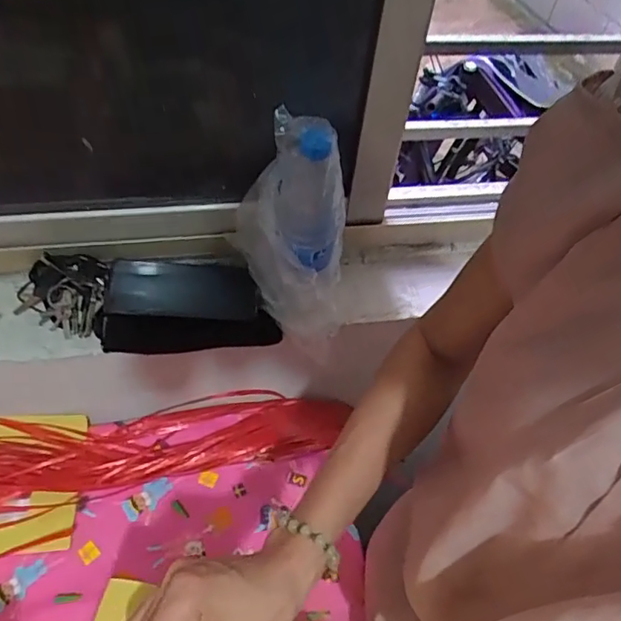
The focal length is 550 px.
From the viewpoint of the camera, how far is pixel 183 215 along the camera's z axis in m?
0.623

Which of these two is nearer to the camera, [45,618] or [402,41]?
[402,41]

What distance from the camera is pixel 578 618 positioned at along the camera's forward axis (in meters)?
0.212

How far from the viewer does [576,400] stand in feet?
0.771

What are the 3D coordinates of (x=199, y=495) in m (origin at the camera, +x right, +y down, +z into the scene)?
(-0.131, 0.217, 0.645)

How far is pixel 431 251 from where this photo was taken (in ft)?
2.366

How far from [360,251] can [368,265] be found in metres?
0.023

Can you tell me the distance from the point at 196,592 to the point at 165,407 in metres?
0.405

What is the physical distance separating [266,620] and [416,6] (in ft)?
1.606

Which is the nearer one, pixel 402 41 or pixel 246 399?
pixel 402 41

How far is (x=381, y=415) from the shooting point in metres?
0.415

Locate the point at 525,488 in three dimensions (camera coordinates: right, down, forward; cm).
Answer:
(9.7, 8.0, 24.7)

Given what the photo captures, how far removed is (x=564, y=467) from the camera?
225 mm

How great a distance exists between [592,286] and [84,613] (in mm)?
572

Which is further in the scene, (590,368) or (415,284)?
(415,284)

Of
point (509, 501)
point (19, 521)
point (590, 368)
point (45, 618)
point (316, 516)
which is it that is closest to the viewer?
point (590, 368)

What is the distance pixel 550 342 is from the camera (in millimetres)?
266

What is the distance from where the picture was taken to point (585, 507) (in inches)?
8.97

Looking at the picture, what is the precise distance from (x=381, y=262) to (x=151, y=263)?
11.34 inches

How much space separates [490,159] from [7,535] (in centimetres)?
206.4

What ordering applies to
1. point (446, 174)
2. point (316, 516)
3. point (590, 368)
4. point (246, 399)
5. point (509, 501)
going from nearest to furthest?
point (590, 368) → point (509, 501) → point (316, 516) → point (246, 399) → point (446, 174)

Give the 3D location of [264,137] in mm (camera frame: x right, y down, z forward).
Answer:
(-53, -198, 624)

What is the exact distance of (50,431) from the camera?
0.662 metres
